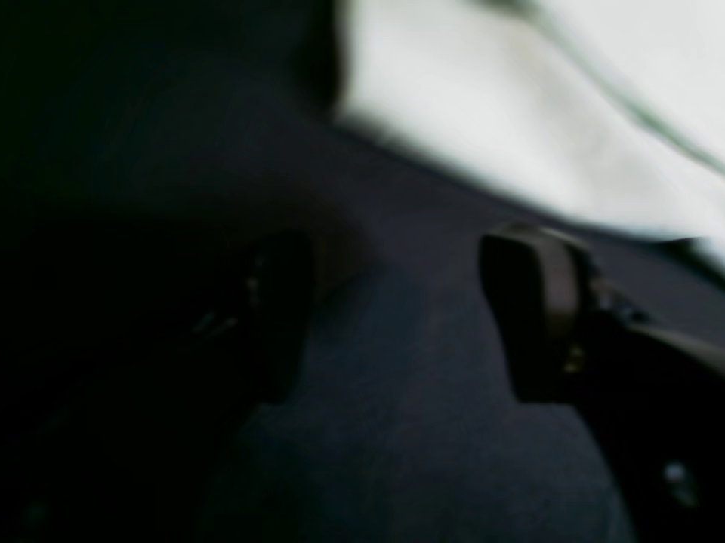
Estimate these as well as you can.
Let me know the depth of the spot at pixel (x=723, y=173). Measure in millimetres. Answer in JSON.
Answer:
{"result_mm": 214}
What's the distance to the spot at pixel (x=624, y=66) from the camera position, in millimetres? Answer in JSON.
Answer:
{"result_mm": 193}
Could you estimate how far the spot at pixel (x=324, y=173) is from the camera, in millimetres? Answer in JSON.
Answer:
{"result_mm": 141}
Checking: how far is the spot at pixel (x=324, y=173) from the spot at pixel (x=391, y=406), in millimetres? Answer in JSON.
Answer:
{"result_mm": 83}
